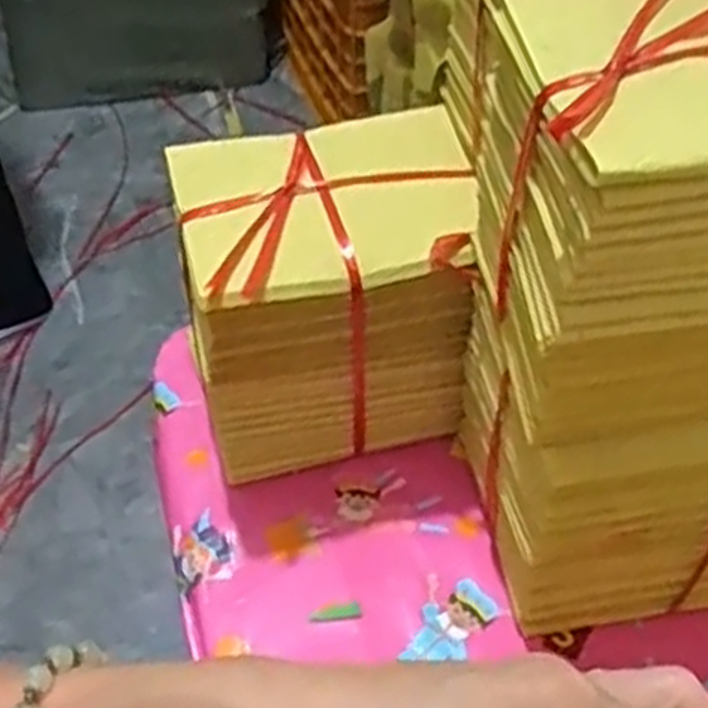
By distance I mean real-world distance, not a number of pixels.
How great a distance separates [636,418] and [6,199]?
158.5 cm

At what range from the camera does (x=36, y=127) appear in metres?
2.039

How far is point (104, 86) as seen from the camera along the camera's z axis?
2.062 metres

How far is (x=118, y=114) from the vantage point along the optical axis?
2089 mm

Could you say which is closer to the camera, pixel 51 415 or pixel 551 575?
pixel 551 575

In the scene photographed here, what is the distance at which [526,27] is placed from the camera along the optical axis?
39.3 centimetres

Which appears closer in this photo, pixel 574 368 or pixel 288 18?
pixel 574 368

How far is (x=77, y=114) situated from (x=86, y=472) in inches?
34.93

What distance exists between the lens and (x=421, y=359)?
0.526 metres

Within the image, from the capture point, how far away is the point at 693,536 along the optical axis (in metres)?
0.455

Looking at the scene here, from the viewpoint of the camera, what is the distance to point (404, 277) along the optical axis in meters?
0.482

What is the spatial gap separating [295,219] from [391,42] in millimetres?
1276

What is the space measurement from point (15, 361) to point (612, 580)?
1311mm

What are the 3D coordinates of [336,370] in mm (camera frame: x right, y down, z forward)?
(-9, 8, 518)

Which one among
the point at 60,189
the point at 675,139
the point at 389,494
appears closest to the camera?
the point at 675,139

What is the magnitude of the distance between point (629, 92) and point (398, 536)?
27.5 centimetres

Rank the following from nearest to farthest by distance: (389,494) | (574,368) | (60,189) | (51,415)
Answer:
(574,368) < (389,494) < (51,415) < (60,189)

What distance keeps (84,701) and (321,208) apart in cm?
29.9

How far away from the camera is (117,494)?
1.465 m

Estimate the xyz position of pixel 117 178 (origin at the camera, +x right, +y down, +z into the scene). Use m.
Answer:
(-0.431, -0.319, 1.896)

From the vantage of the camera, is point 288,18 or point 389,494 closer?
point 389,494

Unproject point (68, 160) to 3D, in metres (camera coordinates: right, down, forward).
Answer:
(-0.529, -0.357, 1.925)

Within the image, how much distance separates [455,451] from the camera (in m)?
0.579
